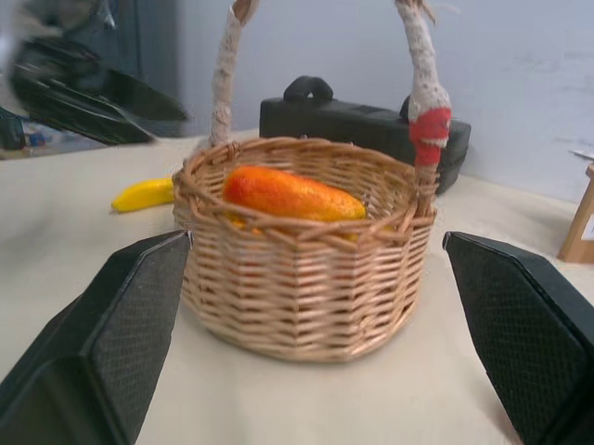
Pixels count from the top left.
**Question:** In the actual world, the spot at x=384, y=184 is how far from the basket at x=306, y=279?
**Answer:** 17.6 cm

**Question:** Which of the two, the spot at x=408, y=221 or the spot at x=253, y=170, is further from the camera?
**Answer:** the spot at x=253, y=170

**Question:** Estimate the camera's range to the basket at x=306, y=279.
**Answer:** 21.0 cm

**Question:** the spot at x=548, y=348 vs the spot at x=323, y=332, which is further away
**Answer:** the spot at x=323, y=332

